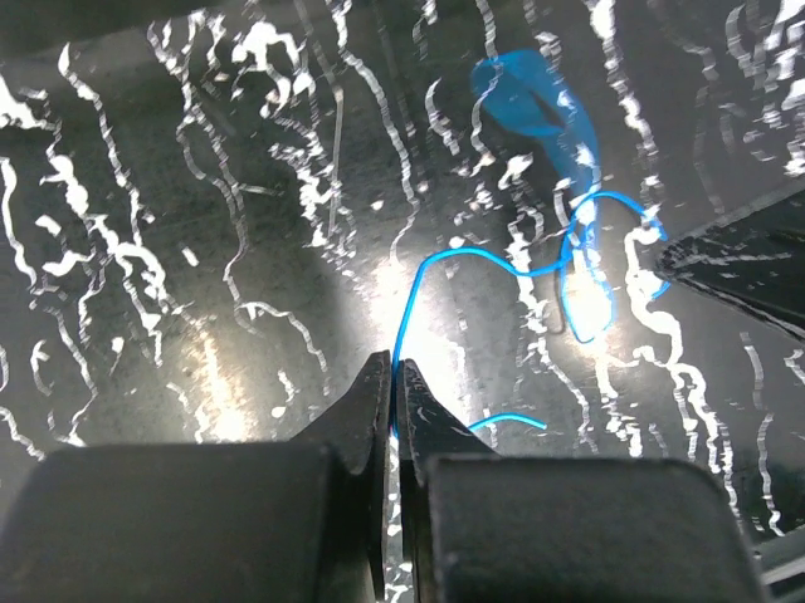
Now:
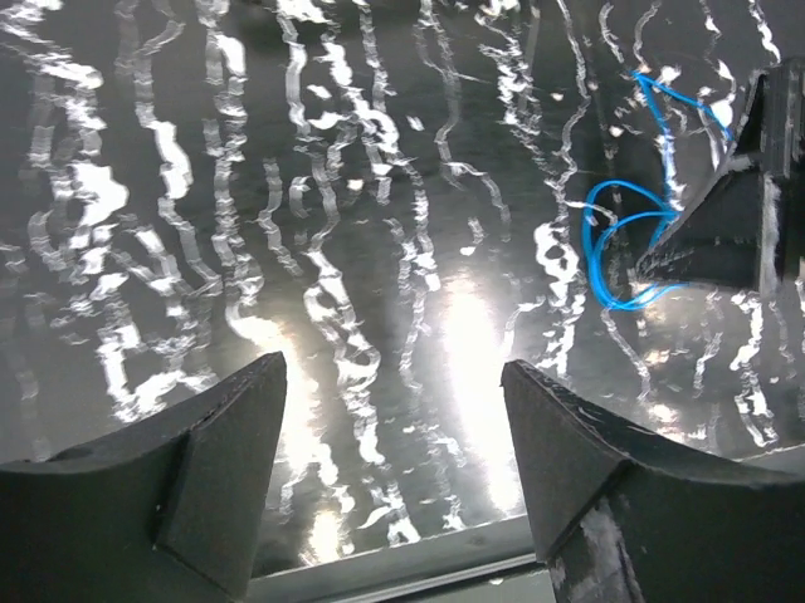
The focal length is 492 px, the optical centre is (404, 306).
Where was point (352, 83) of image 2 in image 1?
[90, 209]
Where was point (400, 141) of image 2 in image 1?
[169, 282]
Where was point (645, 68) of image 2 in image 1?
[487, 159]
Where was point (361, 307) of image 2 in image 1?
hidden
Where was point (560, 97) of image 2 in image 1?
[379, 205]
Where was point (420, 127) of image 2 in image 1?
[195, 261]
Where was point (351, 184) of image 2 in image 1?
[113, 344]
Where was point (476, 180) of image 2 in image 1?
[279, 322]
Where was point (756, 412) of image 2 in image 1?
hidden
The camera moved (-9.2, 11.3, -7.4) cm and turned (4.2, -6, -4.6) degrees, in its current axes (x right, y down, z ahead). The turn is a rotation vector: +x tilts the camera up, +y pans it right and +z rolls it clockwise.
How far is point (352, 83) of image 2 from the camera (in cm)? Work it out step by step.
In image 1: (90, 209)
Lens distortion: small
Corrected for the turn = (90, 209) rotated by (-4.2, 6, 4.6) degrees = (168, 229)
Disparity in x = 168 - 352 = -184 px
Pixels from centre = 168 - 404 = -236 px
Depth = (focal length × move right - pixels from centre × move ahead) / disparity = (492 × (-9.2) - (-236) × (-7.4)) / (-184) = (-4526.4 - 1746.4) / (-184) = -6272.8 / (-184) = 34.1 cm
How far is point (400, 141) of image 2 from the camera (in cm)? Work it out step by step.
In image 1: (169, 282)
Lens distortion: small
Corrected for the turn = (169, 282) rotated by (-4.2, 6, 4.6) degrees = (231, 302)
Disparity in x = 231 - 400 = -169 px
Pixels from centre = 231 - 404 = -173 px
Depth = (focal length × move right - pixels from centre × move ahead) / disparity = (492 × (-9.2) - (-173) × (-7.4)) / (-169) = (-4526.4 - 1280.2) / (-169) = -5806.6 / (-169) = 34.4 cm
